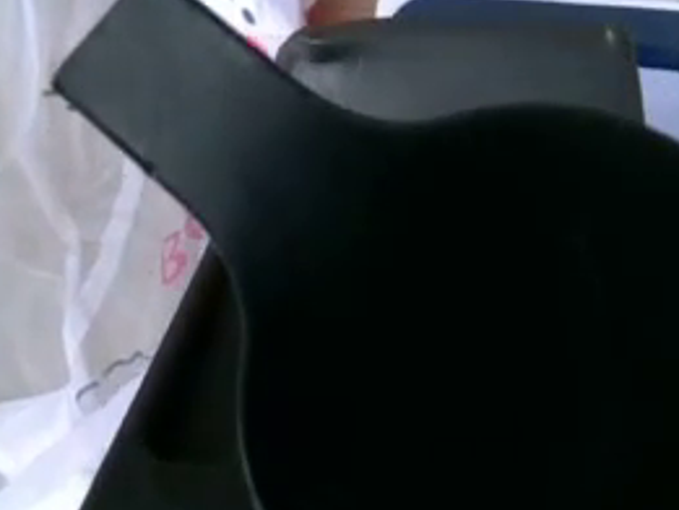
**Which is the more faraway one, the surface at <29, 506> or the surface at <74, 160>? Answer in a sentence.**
The surface at <74, 160> is deeper.

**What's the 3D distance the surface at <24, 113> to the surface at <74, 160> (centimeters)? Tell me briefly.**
About 2.4cm.

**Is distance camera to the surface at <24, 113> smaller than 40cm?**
yes

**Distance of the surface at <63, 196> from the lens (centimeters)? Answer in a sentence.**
It's 31.2cm away.

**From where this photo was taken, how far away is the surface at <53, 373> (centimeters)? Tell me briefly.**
Depth: 31.4cm.

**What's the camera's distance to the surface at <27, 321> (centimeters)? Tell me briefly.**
Somewhere near 31.8cm.

